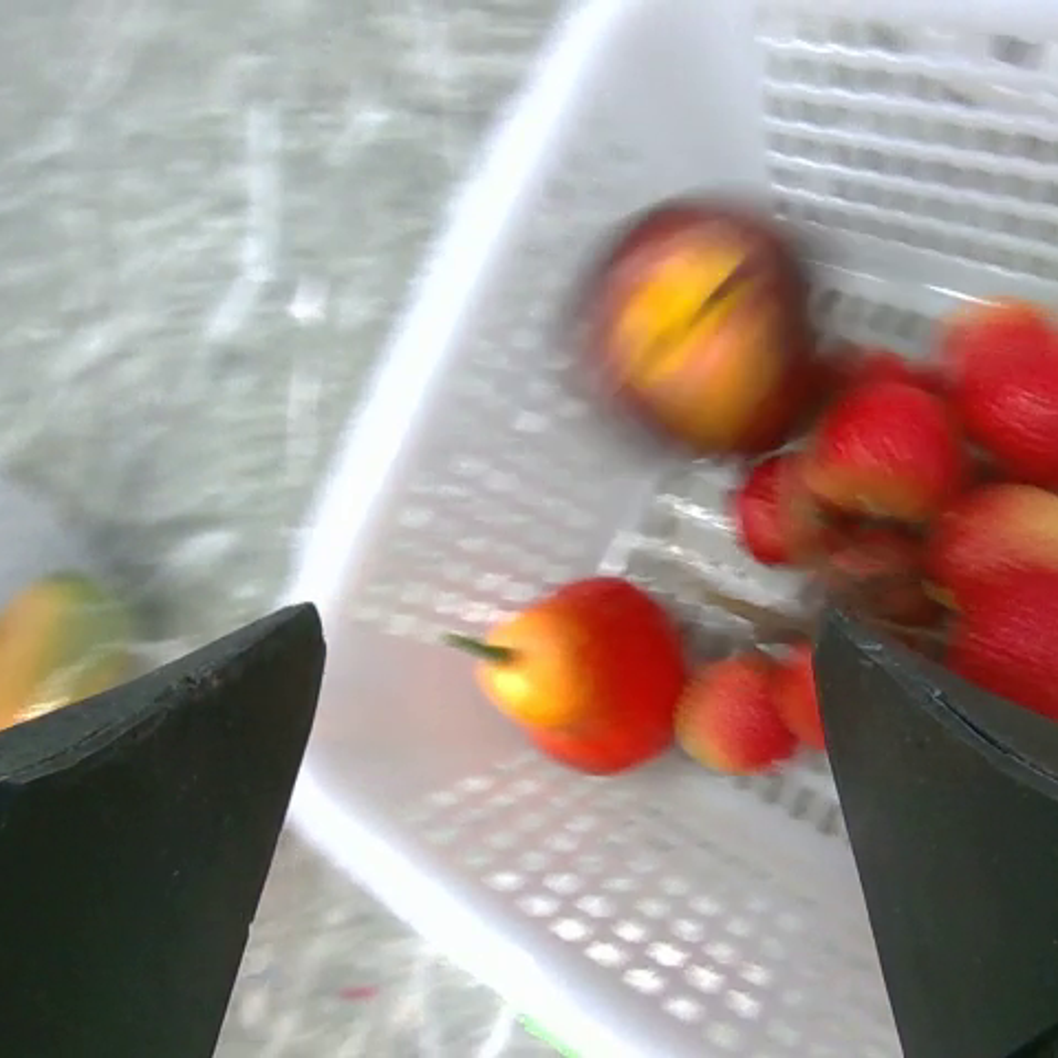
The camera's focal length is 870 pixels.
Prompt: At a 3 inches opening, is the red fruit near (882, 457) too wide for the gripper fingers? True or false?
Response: false

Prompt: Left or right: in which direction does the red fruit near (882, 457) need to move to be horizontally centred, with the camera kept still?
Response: left

